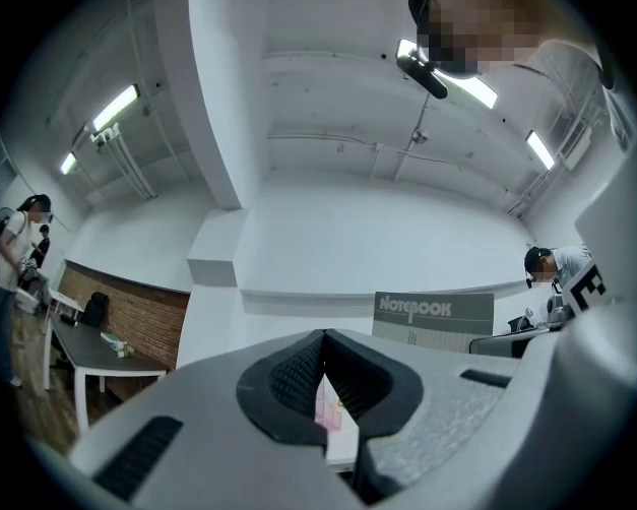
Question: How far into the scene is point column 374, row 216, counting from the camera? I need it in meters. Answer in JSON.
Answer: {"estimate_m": 1.518}

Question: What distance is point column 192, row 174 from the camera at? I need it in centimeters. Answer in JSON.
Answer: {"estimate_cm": 183.7}

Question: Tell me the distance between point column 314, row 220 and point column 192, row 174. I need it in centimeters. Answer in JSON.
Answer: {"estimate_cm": 218.6}

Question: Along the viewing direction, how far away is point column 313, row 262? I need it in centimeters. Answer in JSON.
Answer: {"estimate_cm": 121.3}

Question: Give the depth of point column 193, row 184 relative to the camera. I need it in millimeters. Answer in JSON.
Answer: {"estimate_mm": 1853}

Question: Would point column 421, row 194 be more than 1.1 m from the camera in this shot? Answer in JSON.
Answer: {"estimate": true}

